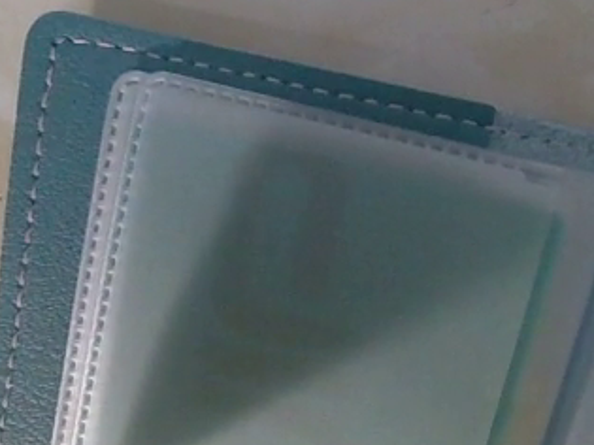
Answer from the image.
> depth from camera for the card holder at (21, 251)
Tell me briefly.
Somewhere near 9.8 centimetres.
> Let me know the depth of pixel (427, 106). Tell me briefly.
I'd estimate 8.9 centimetres.
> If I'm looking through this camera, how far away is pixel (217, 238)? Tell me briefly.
About 9.2 centimetres.
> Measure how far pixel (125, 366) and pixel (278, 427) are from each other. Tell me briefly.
I get 2.1 centimetres.
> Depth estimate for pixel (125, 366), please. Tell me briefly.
Maybe 9.7 centimetres.
